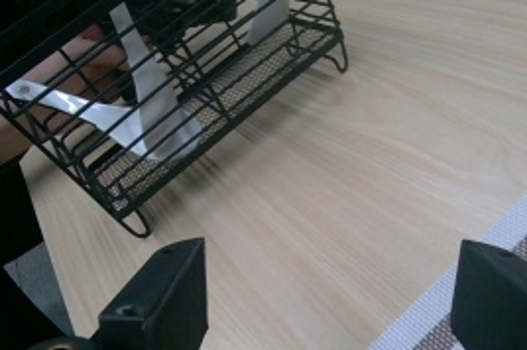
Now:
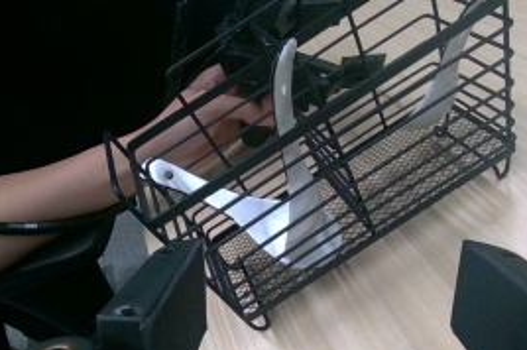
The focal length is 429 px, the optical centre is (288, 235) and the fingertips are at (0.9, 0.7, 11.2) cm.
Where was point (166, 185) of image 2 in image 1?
[22, 99]
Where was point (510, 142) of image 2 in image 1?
[337, 29]
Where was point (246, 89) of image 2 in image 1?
[106, 31]
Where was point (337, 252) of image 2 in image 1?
[196, 139]
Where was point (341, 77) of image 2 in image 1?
[194, 9]
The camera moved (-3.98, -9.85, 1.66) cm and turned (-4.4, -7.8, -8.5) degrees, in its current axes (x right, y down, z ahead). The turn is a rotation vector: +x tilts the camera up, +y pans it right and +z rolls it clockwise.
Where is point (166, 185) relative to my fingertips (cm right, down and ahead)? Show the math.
In image 1: (22, 99)
Lens distortion: small
Corrected for the turn = (22, 99) rotated by (4.4, 7.8, 8.5) degrees = (114, 40)
Shift in y = 40 - 185 = -145 px
Pixels from centre = 40 - 235 = -195 px
Depth = (focal length * move down - pixels from centre * move ahead) / shift = (429 * (-9.85) - (-195) * 1.66) / (-145) = (-4225.65 - (-323.7)) / (-145) = -3901.95 / (-145) = 26.9 cm
Right of the camera = (x - centre x) * depth / focal length = (166 - 288) * 26.9 / 429 = -7.6 cm
Down from the camera = (y - centre y) * depth / focal length = (185 - 235) * 26.9 / 429 = -3.1 cm
From the fingertips = (right, down, depth) - fingertips = (-7.6, -3.1, 26.9) - (0.9, 0.7, 11.2) = (-8.5, -3.8, 15.7) cm
Would closing now pinch that exact spot? no
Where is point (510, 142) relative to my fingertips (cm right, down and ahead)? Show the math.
In image 1: (337, 29)
Lens distortion: small
Corrected for the turn = (337, 29) rotated by (4.4, 7.8, 8.5) degrees = (436, -5)
Shift in y = -5 - 142 = -147 px
Pixels from centre = -5 - 235 = -240 px
Depth = (focal length * move down - pixels from centre * move ahead) / shift = (429 * (-9.85) - (-240) * 1.66) / (-147) = (-4225.65 - (-398.4)) / (-147) = -3827.25 / (-147) = 26.0 cm
Right of the camera = (x - centre x) * depth / focal length = (510 - 288) * 26.0 / 429 = 13.5 cm
Down from the camera = (y - centre y) * depth / focal length = (142 - 235) * 26.0 / 429 = -5.6 cm
From the fingertips = (right, down, depth) - fingertips = (13.5, -5.6, 26.0) - (0.9, 0.7, 11.2) = (12.6, -6.3, 14.8) cm
Would closing now pinch that exact spot? no
